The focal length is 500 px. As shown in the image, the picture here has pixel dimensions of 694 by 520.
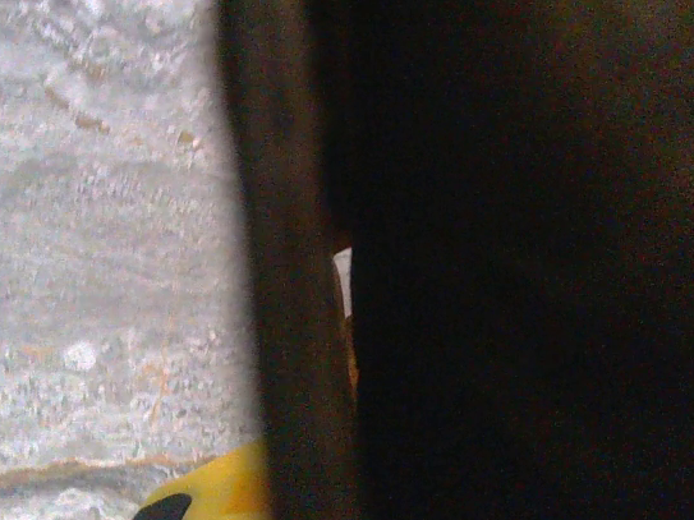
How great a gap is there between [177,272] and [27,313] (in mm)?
51

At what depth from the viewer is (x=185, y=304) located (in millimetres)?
180

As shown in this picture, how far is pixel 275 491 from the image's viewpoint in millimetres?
71

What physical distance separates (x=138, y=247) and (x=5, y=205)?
0.153 ft

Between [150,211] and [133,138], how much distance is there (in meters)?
0.03

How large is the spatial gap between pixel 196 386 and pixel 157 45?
126mm

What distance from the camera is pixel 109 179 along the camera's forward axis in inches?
7.02

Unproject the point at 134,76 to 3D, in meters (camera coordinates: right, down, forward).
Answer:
(-0.078, -0.068, 0.183)

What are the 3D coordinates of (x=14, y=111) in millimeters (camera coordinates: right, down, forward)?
(-117, -52, 174)

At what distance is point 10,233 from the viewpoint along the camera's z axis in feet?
0.56

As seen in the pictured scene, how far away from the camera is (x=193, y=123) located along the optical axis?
0.18 m

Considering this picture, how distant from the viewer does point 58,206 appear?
0.17m

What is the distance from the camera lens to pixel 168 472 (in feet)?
0.57

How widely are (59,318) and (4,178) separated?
0.05 m

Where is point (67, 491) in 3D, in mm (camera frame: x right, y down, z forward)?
(-94, 78, 168)

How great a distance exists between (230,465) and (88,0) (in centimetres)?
18.4

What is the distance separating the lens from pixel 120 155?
0.18m

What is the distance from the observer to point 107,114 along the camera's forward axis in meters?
0.18
